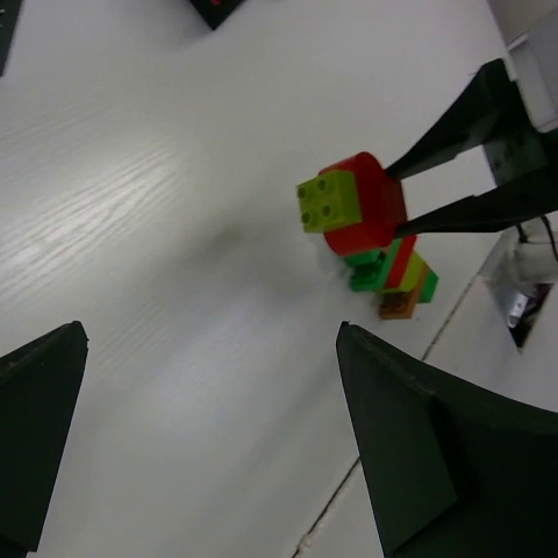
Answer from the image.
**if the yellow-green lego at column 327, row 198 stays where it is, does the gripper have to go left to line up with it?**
No

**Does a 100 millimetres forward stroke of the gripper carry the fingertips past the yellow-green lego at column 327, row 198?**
No

